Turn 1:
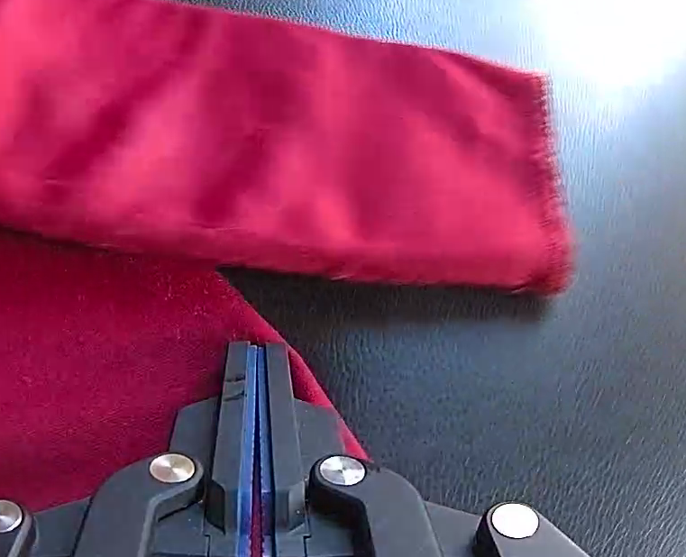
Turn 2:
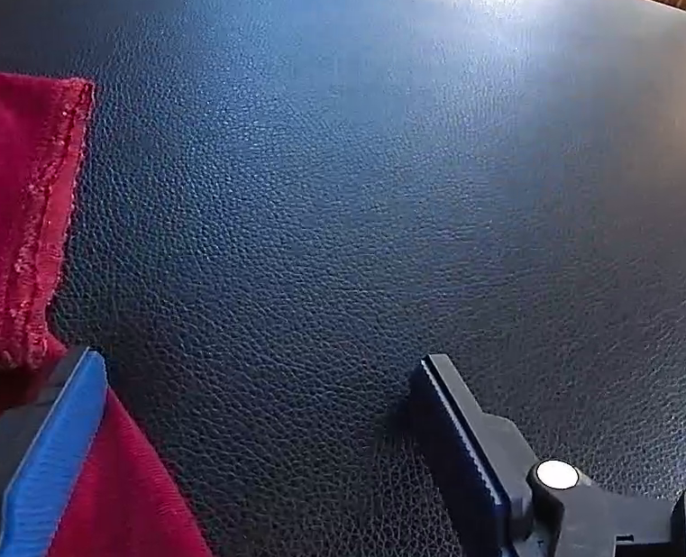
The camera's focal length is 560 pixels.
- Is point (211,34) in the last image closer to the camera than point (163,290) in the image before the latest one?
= no
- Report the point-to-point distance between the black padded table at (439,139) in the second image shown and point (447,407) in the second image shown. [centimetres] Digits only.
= 9.9
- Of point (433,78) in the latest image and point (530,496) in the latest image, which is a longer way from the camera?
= point (433,78) in the latest image
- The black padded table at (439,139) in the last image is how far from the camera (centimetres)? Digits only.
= 17.3
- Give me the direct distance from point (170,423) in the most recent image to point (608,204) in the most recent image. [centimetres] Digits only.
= 15.0
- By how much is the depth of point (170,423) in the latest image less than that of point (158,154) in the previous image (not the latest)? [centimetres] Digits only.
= 2.8
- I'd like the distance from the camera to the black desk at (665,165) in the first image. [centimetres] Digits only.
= 19.0
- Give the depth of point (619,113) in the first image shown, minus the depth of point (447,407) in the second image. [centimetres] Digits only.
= 9.9
